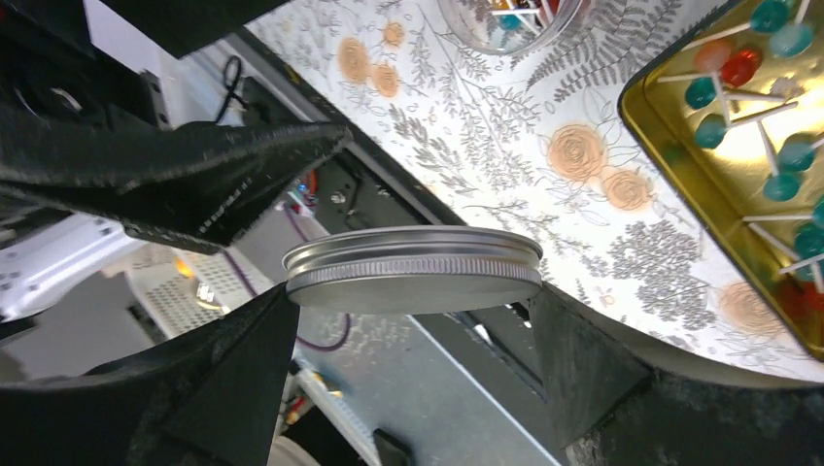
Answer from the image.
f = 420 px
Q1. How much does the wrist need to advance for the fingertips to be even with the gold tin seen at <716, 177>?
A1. Projected onto the approach axis, the distance from the fingertips to the gold tin comes to 3.8 inches.

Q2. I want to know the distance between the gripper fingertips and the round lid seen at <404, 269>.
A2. From the fingertips, the distance to the round lid seen at <404, 269> comes to 1.6 inches.

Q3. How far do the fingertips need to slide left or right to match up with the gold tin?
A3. In the left-right direction, the gold tin is displaced from the claw by 6.7 inches to the right.

